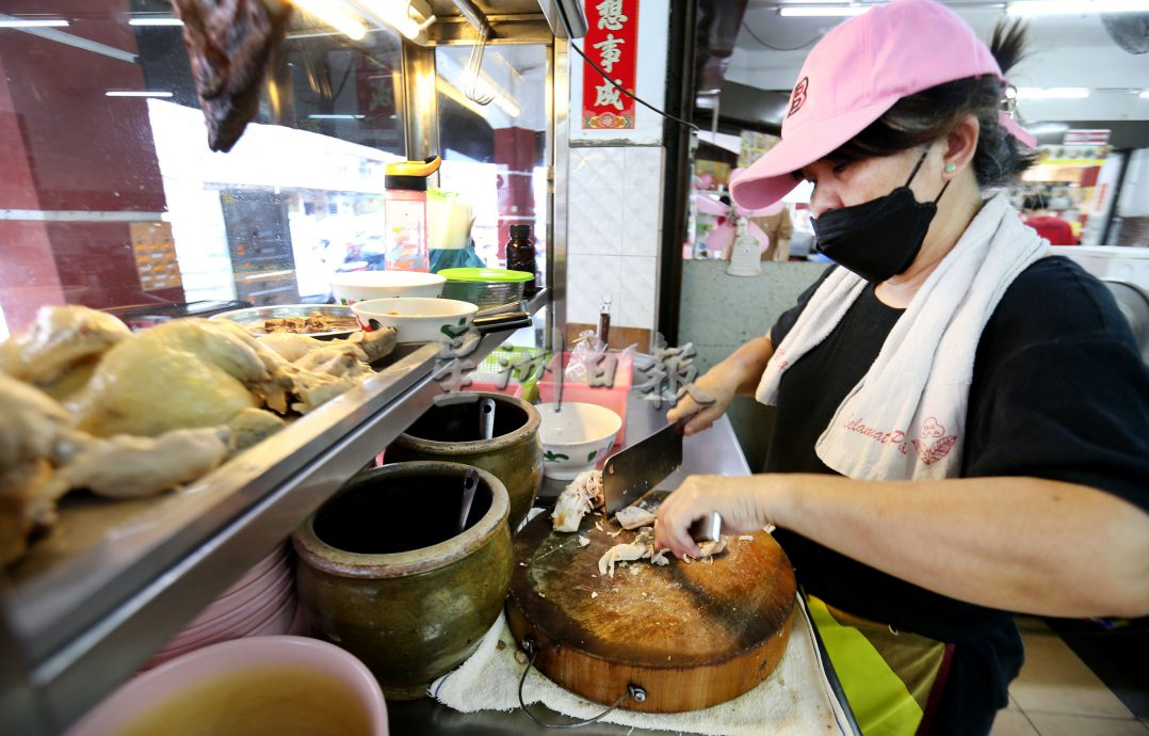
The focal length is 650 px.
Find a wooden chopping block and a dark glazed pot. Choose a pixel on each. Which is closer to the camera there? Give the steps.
Wooden chopping block: at (649, 618), depth ≈ 83.4 cm
Dark glazed pot: at (407, 571), depth ≈ 63.4 cm
Depths: 63.4 < 83.4
Answer: dark glazed pot
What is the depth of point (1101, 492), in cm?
67.8
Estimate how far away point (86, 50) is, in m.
0.701
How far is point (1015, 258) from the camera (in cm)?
87.6
